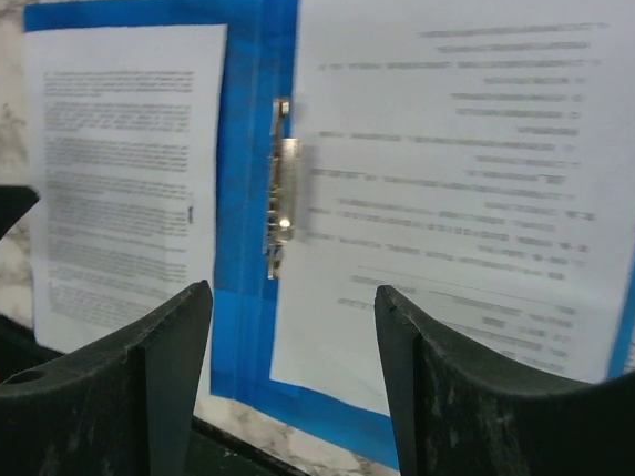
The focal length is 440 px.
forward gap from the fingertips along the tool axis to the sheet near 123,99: 24.4 centimeters
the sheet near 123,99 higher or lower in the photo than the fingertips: Higher
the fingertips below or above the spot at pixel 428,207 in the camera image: Below
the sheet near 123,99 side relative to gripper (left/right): Left
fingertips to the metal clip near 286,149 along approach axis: 15.2 centimeters
